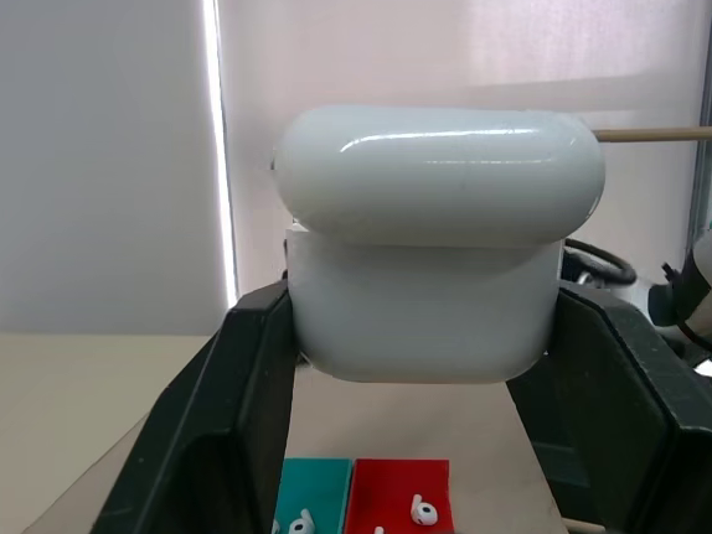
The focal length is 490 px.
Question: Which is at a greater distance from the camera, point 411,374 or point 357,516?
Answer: Point 357,516 is the more distant one.

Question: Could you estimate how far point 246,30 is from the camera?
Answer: Point 246,30 sits about 0.899 m away.

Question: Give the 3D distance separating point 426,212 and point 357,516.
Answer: Estimated: 0.318 m.

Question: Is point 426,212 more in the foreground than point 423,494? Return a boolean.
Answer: True

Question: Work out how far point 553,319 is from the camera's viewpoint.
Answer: Approximately 0.090 m.

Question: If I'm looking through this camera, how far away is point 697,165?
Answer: The depth is 0.887 m.

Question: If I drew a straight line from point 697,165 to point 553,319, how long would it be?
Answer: It comes to 1.020 m.

